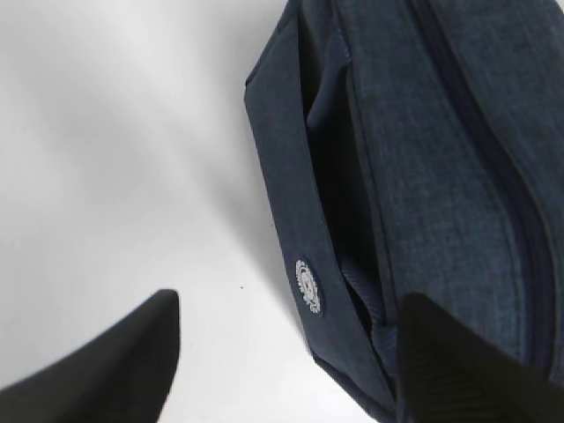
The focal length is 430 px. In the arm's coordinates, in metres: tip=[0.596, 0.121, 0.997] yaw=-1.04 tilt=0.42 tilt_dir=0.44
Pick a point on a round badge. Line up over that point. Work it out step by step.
Round badge: pixel (309, 286)
Going straight down, the gripper lands at: (275, 258)
Gap right in the image ≈ 0.015 m
Gap up in the image ≈ -0.004 m
Image right, in the arm's axes = (cos(yaw), sin(yaw)) = (cos(-1.04), sin(-1.04)) = (0.506, -0.862)
Image up, in the arm's axes = (-sin(yaw), cos(yaw)) = (0.862, 0.506)
Move = gap right × image right + gap up × image up = 0.015 × (0.506, -0.862) + (-0.004) × (0.862, 0.506) = (0.004, -0.015) m
Target = tip + move = (0.596, 0.121) + (0.004, -0.015) = (0.600, 0.106) m
Distance to move = √(0.004² + (-0.015)²) = 0.016 m
Already lined up (within 0.02 m)? 0.016 < 0.02, so yes
